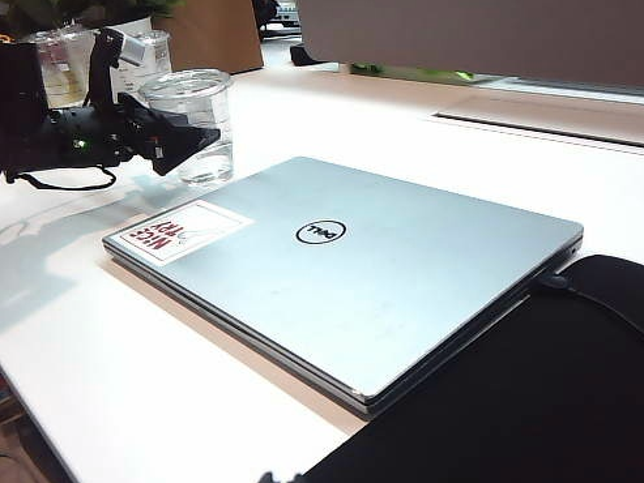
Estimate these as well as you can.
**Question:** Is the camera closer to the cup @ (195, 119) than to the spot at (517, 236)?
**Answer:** No

